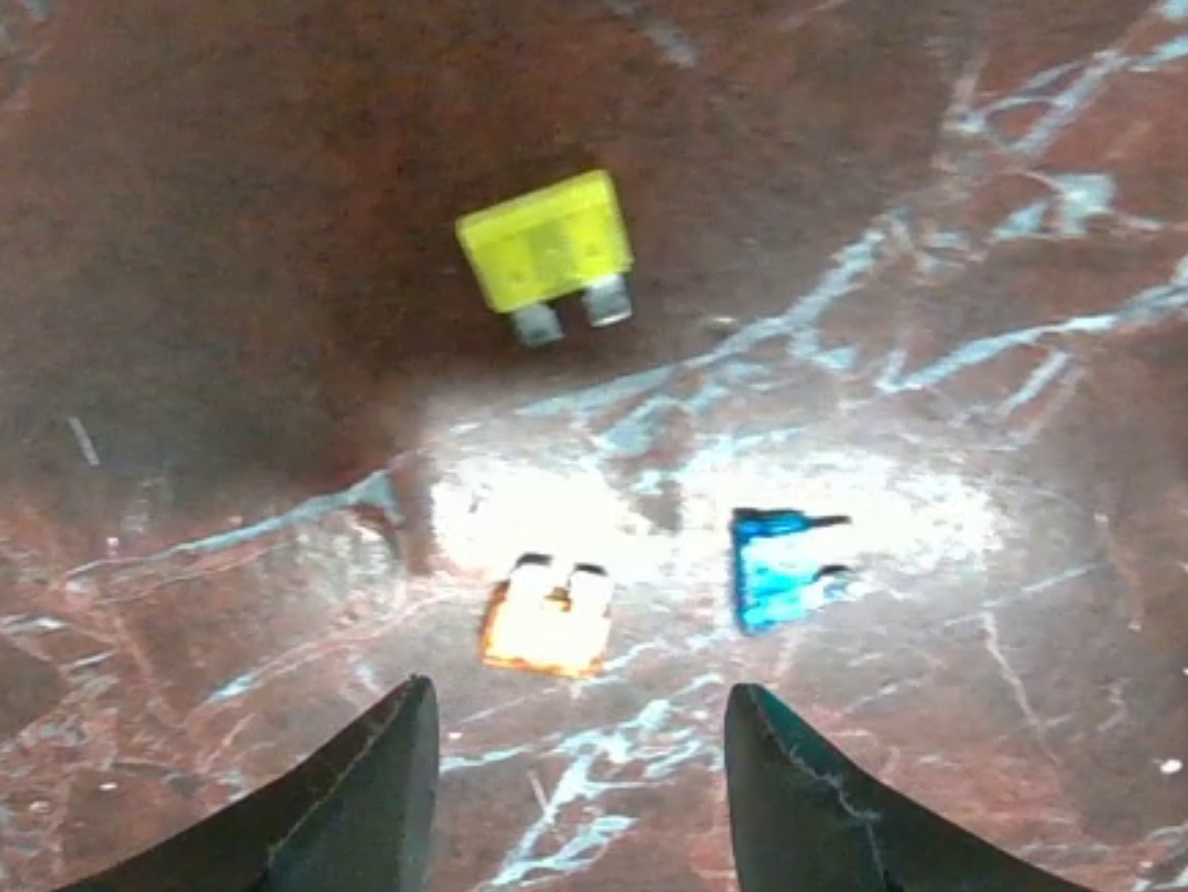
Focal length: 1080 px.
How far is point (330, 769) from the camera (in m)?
0.109
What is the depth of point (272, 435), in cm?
14.7
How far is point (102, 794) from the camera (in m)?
0.180
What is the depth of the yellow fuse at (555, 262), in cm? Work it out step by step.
Actual size ≈ 1.9 cm
Opposite edges: (482, 287), (627, 238)
Size in pixels = √((627 − 482)² + (287 − 238)²) = 153 px
Depth = focal length × actual size ÷ size in pixels = 1080 × 1.9 ÷ 153 = 13.4 cm
